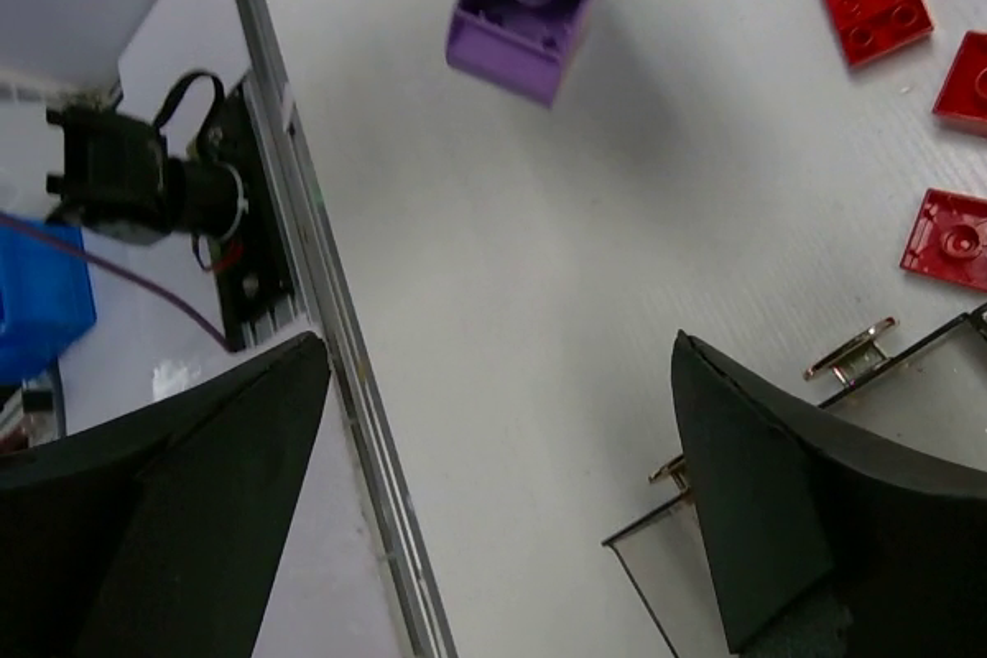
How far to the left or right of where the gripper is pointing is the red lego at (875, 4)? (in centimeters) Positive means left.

-14.7

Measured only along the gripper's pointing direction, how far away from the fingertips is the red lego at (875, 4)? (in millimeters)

168

